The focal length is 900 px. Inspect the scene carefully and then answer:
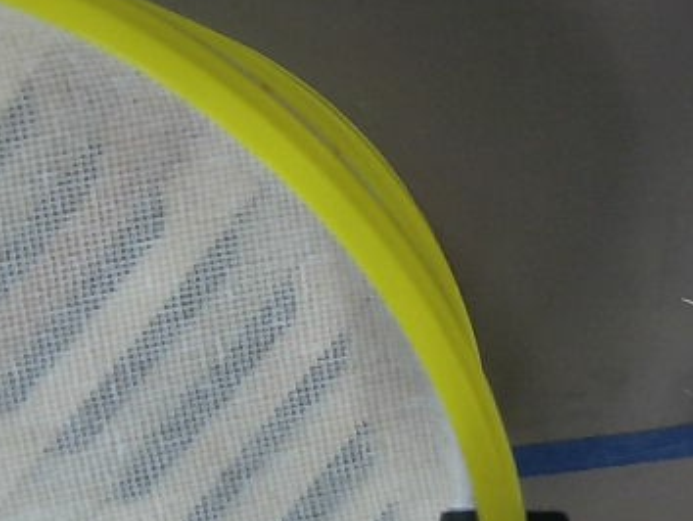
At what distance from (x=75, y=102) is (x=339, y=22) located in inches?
3.95

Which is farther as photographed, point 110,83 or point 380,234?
point 110,83

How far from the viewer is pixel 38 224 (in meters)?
0.17

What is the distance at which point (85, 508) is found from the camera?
18.0 centimetres

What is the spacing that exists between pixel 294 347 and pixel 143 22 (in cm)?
6.5

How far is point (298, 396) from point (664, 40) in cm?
14.7

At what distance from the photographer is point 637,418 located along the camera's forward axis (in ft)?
0.85

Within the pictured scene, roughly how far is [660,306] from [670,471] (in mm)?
51

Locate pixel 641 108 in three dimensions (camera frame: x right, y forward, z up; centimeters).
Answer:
(8.2, 24.4, 4.2)

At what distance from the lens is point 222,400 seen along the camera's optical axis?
173mm

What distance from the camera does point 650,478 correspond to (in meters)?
0.26

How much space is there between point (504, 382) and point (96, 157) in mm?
141

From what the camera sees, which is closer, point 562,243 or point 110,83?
point 110,83

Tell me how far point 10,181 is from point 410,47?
116 millimetres

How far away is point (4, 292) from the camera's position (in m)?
0.17

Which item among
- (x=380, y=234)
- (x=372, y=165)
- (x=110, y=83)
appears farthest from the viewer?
(x=372, y=165)

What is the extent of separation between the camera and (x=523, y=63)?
243mm

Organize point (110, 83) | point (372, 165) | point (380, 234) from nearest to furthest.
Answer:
point (380, 234) < point (110, 83) < point (372, 165)

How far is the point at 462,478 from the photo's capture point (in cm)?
16.8

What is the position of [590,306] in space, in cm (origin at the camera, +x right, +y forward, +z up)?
(7.0, 25.5, -1.3)

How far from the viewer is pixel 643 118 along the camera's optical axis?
0.24 meters

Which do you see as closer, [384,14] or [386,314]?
[386,314]

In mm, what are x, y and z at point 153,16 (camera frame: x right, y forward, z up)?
(-29, 137, 36)
